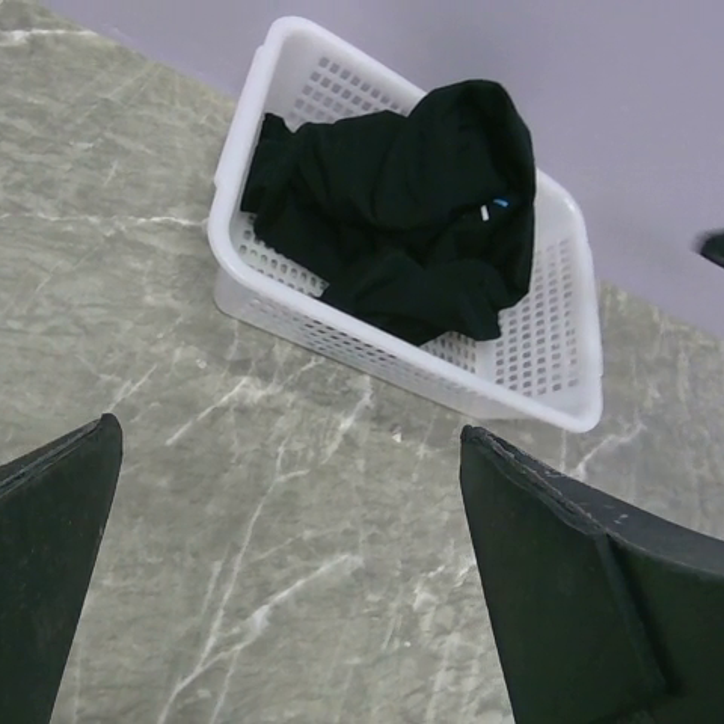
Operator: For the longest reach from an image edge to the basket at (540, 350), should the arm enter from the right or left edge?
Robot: left
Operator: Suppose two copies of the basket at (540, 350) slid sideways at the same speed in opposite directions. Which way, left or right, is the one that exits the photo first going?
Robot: right
